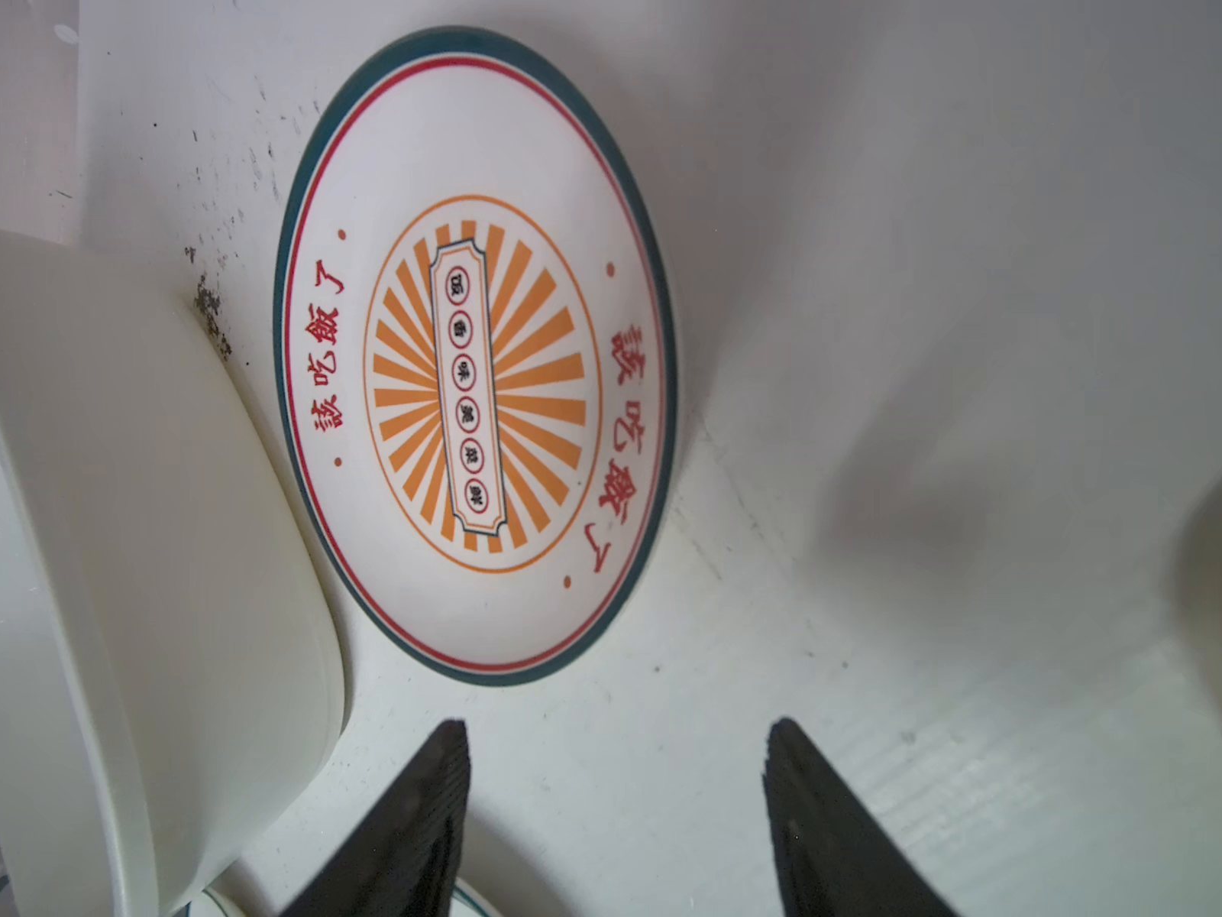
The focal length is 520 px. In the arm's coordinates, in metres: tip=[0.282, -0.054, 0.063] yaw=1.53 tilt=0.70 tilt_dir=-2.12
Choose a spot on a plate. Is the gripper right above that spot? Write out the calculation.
Plate: pixel (475, 335)
Where the gripper would land: (724, 635)
Error right in the picture ≈ -0.080 m
Error up in the picture ≈ 0.074 m
Picture right, in the arm's axes = (cos(yaw), sin(yaw)) = (cos(1.53), sin(1.53)) = (0.041, 0.999)
Picture up, in the arm's axes = (-sin(yaw), cos(yaw)) = (-0.999, 0.041)
Move = error right · picture right + error up · picture up = -0.080 · (0.041, 0.999) + 0.074 · (-0.999, 0.041) = (-0.077, -0.077) m
Target = tip + move = (0.282, -0.054) + (-0.077, -0.077) = (0.205, -0.131) m
Length of the move = √((-0.077)² + (-0.077)²) = 0.109 m
Lined up (within 0.02 m)? 0.109 ≥ 0.02, so no
